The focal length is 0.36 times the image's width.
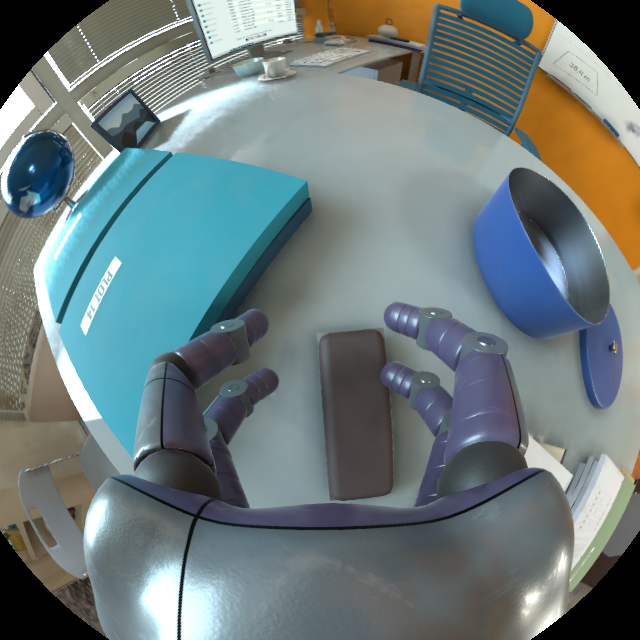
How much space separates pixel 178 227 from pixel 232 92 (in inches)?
21.21

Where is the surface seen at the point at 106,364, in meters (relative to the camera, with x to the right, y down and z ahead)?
(-0.221, 0.046, 0.163)

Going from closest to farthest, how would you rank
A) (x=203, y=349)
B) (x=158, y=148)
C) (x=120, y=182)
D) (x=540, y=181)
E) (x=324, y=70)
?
(x=203, y=349) → (x=540, y=181) → (x=120, y=182) → (x=158, y=148) → (x=324, y=70)

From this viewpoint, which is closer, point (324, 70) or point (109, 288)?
point (109, 288)

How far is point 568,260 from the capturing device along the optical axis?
7.48 inches

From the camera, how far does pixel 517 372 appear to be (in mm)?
184

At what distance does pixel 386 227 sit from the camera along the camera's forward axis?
0.229m

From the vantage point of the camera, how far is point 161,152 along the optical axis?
0.790 feet

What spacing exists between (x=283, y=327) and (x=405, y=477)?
18.3 cm

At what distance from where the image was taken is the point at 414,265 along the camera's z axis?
0.217 metres

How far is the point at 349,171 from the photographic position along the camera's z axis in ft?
0.826

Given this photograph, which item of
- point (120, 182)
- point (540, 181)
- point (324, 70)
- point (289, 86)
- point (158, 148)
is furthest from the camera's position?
point (324, 70)

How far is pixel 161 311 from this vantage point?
17.2 centimetres

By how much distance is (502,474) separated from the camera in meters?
0.027

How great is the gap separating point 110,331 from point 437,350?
285 mm

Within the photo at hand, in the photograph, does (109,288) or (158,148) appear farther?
(158,148)

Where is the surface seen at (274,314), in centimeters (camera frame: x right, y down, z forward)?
(-4.2, -0.5, 21.2)

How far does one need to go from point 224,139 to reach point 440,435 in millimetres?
478

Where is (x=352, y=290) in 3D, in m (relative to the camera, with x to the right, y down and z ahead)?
(0.030, -0.028, 0.213)

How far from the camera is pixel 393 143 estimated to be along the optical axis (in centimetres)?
26.7

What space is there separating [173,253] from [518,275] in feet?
1.074

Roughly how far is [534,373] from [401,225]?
0.236 m

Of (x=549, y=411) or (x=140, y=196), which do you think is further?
(x=140, y=196)
